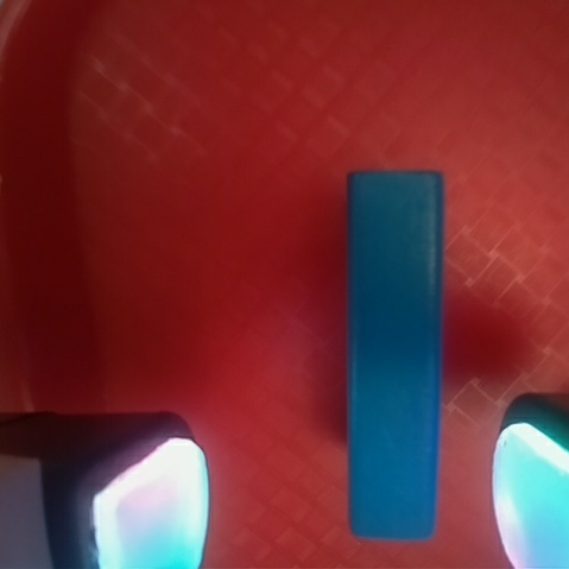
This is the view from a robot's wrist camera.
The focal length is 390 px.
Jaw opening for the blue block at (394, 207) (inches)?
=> 0.7in or so.
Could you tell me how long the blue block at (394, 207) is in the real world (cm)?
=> 7.4cm.
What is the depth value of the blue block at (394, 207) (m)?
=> It's 0.073m away.
